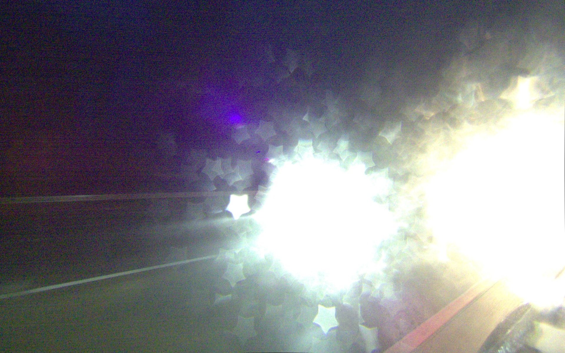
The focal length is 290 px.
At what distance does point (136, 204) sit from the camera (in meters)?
17.5

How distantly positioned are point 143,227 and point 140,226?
0.08 m

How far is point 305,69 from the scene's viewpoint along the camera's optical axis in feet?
4.27

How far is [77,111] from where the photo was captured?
23431mm

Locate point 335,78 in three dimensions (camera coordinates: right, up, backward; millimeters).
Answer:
(224, 354, -1142)

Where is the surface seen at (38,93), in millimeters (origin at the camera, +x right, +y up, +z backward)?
(-26977, 8531, -32748)

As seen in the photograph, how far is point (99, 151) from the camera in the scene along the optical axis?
36.3m

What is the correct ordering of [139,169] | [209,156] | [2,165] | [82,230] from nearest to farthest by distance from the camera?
[82,230], [2,165], [139,169], [209,156]

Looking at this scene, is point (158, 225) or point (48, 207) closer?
point (158, 225)

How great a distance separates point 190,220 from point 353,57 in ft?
31.6

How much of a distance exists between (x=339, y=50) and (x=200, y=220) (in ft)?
30.5

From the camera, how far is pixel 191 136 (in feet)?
99.5

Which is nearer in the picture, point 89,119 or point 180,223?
point 180,223

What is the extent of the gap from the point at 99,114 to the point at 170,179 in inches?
560

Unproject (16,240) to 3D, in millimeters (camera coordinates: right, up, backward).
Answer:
(-6013, -1486, -6708)

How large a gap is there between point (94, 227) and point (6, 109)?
107ft

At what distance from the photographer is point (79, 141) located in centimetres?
2371

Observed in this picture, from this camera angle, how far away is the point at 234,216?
11.0 metres

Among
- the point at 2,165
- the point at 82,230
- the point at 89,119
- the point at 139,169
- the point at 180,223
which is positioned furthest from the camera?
the point at 89,119

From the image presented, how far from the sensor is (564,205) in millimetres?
15676

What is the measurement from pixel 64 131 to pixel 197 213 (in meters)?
17.0

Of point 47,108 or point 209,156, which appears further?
point 47,108

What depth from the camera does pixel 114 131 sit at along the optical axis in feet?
124
